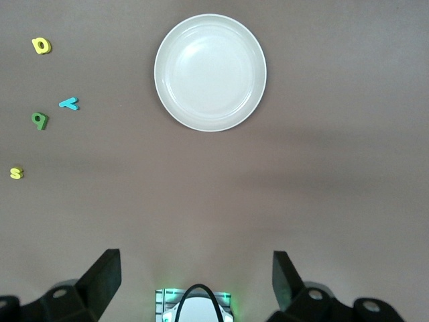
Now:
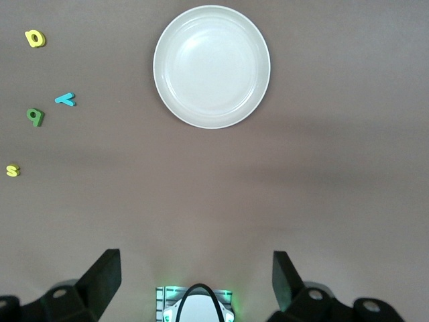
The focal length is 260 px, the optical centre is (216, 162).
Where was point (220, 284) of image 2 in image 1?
[219, 286]
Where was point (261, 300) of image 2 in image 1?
[260, 302]
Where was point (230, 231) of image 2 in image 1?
[229, 233]
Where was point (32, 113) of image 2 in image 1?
[37, 117]
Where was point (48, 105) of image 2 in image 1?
[52, 109]
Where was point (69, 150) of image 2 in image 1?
[71, 153]
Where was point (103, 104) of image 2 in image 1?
[105, 108]
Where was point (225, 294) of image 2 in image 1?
[224, 296]
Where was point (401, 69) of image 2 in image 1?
[392, 74]
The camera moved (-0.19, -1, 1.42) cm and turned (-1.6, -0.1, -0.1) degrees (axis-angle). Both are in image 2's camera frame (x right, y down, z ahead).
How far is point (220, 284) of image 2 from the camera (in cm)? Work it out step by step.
In image 1: (219, 286)
Lens distortion: small
Without the rotation = (219, 286) rotated by (1.6, 0.1, 0.1) degrees = (219, 277)
Disparity in y = 277 - 284 = -7 px, too small to triangulate
Depth by eye ~ 65.4 cm
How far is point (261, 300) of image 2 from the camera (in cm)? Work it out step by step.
In image 1: (260, 302)
Lens distortion: small
Without the rotation = (260, 302) rotated by (1.6, 0.1, 0.1) degrees = (260, 293)
Disparity in y = 293 - 300 = -7 px, too small to triangulate
Depth by eye ~ 67.5 cm
